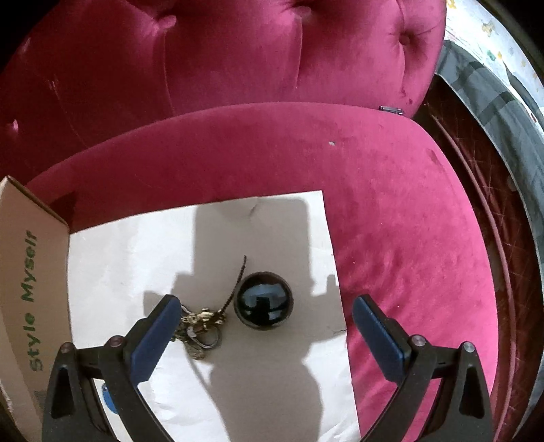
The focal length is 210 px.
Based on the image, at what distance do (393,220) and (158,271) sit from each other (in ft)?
0.734

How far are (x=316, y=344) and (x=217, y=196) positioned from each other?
0.496ft

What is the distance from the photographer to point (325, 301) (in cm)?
15.6

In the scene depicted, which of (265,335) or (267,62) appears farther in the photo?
(267,62)

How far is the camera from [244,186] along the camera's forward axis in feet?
0.621

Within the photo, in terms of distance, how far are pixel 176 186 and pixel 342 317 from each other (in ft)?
0.626

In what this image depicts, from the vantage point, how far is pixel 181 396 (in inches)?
4.85

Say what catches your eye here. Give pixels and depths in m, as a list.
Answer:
- white sheet (136, 258): 0.157 m
- black ball (264, 301): 0.119 m
- red seat (408, 238): 0.180 m

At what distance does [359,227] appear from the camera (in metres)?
0.180

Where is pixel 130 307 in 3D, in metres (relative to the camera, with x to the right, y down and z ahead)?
(-0.118, 0.062, 0.145)

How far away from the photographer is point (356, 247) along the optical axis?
0.569ft

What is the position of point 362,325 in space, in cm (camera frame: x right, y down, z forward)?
(4.9, 4.7, 9.4)

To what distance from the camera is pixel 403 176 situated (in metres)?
0.208

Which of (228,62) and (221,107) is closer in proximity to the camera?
(228,62)

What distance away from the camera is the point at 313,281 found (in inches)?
6.31

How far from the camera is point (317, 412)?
0.123 meters

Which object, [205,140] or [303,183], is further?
[205,140]

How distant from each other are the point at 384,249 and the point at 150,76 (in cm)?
34.5
